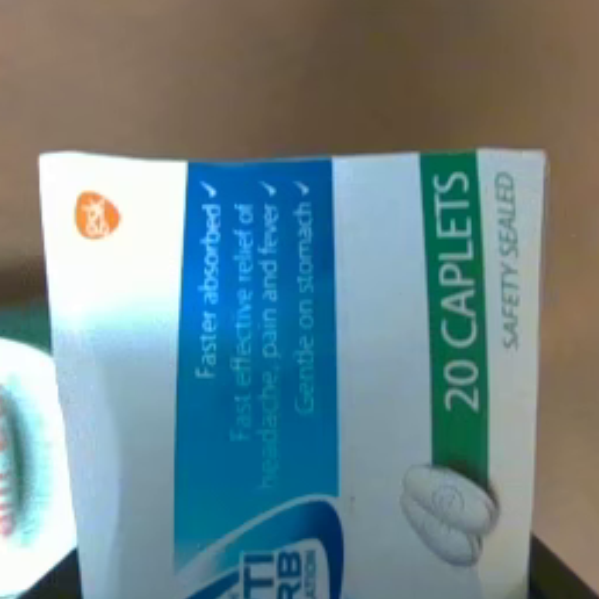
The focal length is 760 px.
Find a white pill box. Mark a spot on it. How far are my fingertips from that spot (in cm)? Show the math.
Where the fingertips would meet: pixel (309, 575), depth ~ 9.5 cm
White pill box: pixel (296, 298), depth ~ 7.0 cm
Ahead = object depth - fingertip depth = 7.0 - 9.5 = -2.5 cm
Right of the fingertips ~ -0.1 cm
Down from the fingertips ~ -3.5 cm
Straight-line distance = sqrt(ahead**2 + right**2 + down**2) = sqrt((-2.5)**2 + (-0.1)**2 + (-3.5)**2) = 4.3 cm
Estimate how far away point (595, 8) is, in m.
0.21
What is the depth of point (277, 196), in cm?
7.2
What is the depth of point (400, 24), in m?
0.21
